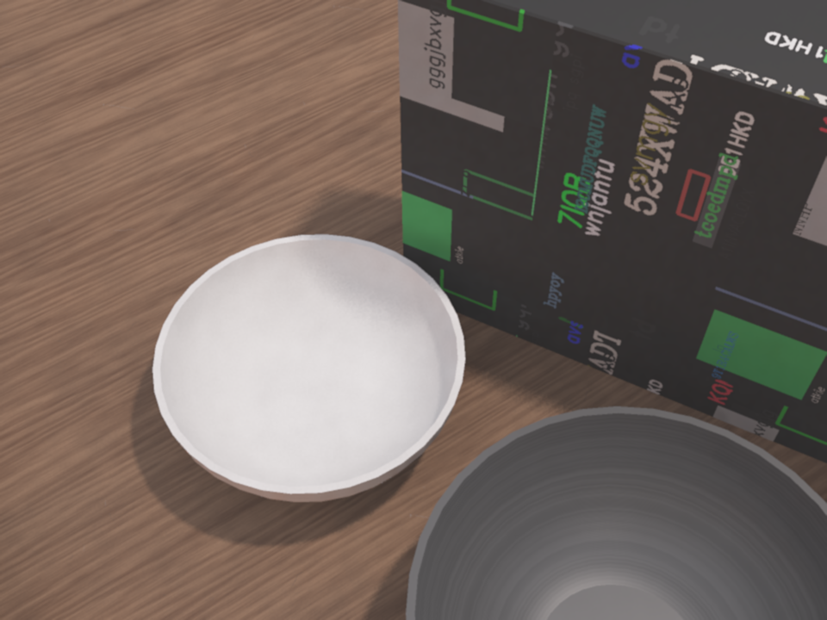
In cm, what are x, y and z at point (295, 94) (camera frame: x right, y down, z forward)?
(-6.7, -12.3, 59.9)

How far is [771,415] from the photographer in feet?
1.478

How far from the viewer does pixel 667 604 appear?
16.39 inches

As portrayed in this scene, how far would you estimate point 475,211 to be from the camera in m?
0.443

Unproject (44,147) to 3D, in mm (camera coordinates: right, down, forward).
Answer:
(-202, -89, 575)

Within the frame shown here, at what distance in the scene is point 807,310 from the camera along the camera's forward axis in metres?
0.394

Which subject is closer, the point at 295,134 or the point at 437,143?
the point at 437,143

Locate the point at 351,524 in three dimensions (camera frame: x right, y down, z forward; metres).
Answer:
(-0.026, 0.090, 0.442)

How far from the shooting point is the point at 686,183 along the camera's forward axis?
0.376m

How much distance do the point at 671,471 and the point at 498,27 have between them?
18.5 centimetres

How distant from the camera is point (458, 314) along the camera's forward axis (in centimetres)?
50.6

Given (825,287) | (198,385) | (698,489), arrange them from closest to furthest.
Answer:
(825,287) < (698,489) < (198,385)

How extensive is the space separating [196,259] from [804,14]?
30.6 cm

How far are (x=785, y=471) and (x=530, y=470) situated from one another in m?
0.094

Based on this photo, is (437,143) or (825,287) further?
(437,143)

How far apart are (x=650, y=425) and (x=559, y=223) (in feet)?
0.288

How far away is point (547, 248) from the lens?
439mm

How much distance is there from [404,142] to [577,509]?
16.5 centimetres

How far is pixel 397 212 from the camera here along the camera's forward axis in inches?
21.49

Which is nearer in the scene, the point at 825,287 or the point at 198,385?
the point at 825,287

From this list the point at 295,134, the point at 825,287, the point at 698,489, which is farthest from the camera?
the point at 295,134

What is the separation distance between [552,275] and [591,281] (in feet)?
0.059

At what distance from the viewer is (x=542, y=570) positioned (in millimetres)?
421
